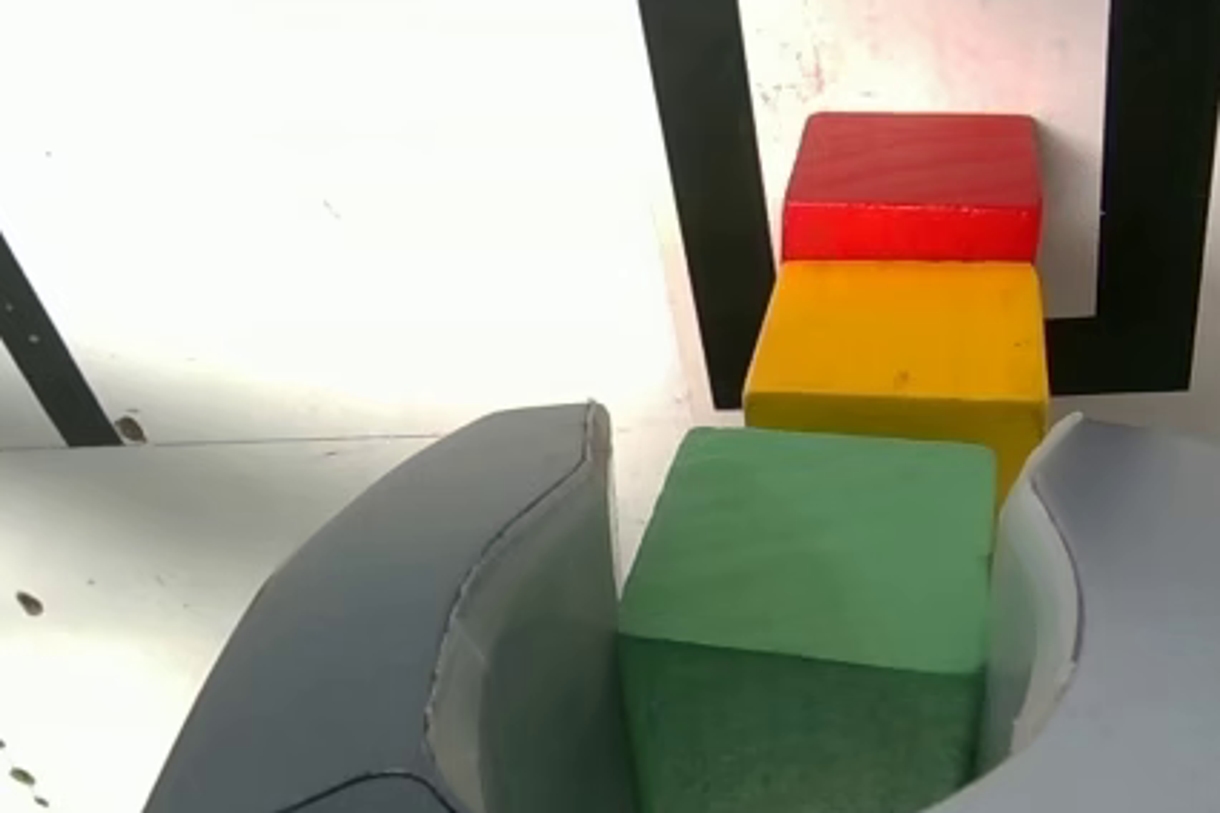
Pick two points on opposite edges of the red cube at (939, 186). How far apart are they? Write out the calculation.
Physical size ≈ 3.9 cm
Endpoints: (789, 185), (1038, 188)
Apparent size = √((1038 − 789)² + (188 − 185)²) = 249 px
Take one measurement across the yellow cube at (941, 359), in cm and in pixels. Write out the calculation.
Physical size ≈ 4.2 cm
Endpoints: (769, 313), (1045, 388)
Apparent size = √((1045 − 769)² + (388 − 313)²) = 286 px
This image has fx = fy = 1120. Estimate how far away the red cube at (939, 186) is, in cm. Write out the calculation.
Depth = focal length × physical size / apparent size = 1120 × 3.9 / 249 = 17.5 cm
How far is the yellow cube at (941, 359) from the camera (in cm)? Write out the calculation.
Depth = focal length × physical size / apparent size = 1120 × 4.2 / 286 = 16.4 cm
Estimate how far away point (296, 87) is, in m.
0.23
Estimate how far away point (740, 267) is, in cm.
23.1
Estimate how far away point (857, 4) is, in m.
0.19
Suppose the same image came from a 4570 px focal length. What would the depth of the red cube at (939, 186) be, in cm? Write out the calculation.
Depth = focal length × physical size / apparent size = 4570 × 3.9 / 249 = 71.6 cm
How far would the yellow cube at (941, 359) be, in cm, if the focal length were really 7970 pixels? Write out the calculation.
Depth = focal length × physical size / apparent size = 7970 × 4.2 / 286 = 117.0 cm
